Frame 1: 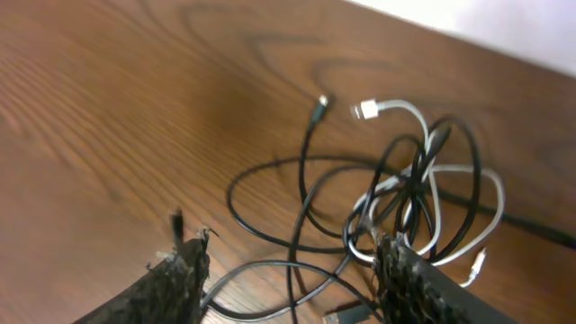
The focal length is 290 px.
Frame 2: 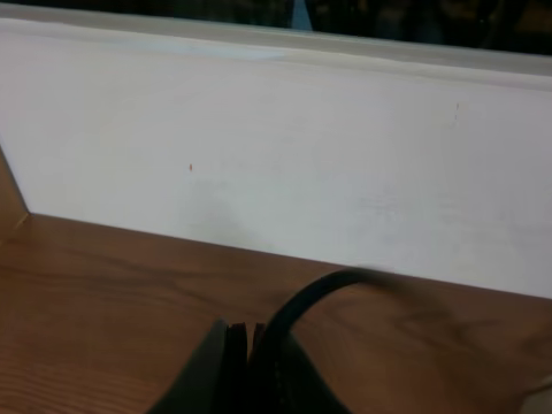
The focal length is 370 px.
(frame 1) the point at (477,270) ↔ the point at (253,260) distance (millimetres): 206
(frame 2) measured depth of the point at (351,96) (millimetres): 496
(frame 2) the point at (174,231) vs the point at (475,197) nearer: point at (475,197)
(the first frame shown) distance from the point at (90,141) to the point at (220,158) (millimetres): 172
